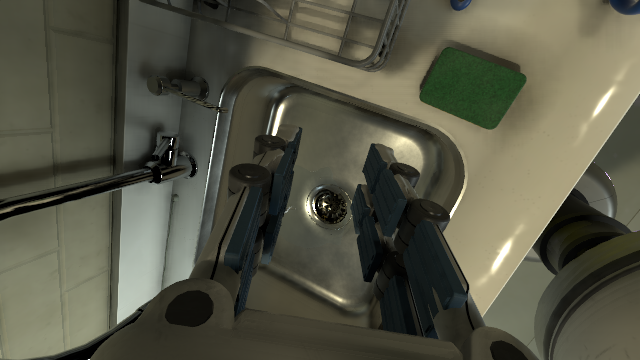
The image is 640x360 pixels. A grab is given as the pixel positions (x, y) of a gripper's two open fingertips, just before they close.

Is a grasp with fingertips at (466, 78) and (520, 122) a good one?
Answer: No

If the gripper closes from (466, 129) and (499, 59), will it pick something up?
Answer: Yes

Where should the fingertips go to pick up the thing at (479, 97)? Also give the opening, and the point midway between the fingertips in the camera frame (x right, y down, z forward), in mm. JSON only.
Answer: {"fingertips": [[447, 123], [488, 53]], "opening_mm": 87, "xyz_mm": [180, -110, 329]}

